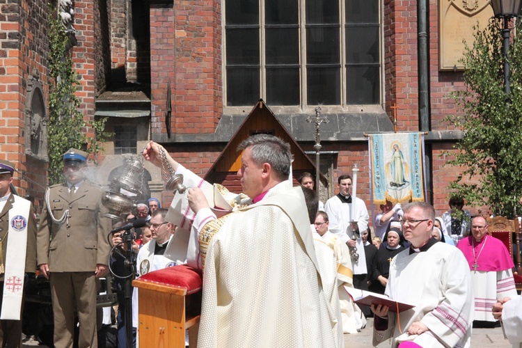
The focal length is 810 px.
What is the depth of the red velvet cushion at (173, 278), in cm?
383.0
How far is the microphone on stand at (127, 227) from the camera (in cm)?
612.5
